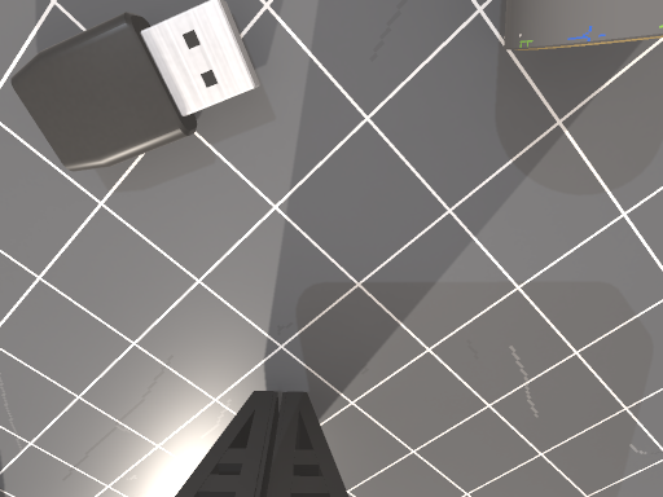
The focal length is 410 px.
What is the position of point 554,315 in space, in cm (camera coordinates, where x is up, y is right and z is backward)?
(-1.3, 4.5, -8.2)

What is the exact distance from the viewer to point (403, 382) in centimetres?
9.0

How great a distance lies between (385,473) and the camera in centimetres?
10.2

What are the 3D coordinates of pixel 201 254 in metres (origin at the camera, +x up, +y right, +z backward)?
(-0.001, -0.024, -0.077)

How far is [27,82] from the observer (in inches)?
2.26

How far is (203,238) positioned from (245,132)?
21 mm

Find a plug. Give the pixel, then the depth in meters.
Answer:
(134, 83), 0.057 meters

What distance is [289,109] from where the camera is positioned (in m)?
0.065

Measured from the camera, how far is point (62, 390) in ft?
0.300

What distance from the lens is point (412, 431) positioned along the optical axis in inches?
3.78

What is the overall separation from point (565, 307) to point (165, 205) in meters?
0.079

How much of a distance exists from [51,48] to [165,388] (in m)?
0.068

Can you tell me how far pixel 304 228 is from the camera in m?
0.074

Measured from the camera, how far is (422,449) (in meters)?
0.099
